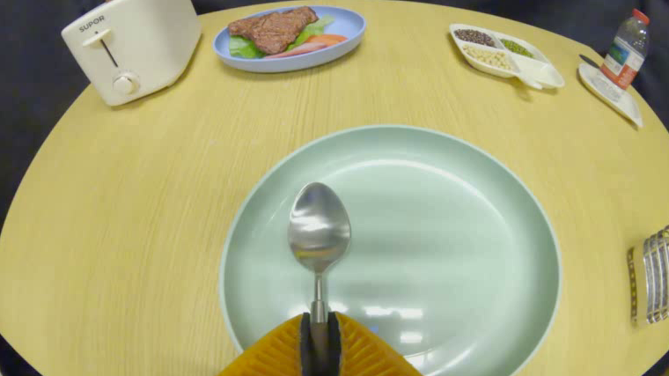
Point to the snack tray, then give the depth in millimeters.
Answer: (504, 54), 307 millimeters
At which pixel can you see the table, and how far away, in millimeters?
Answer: (128, 223), 185 millimeters
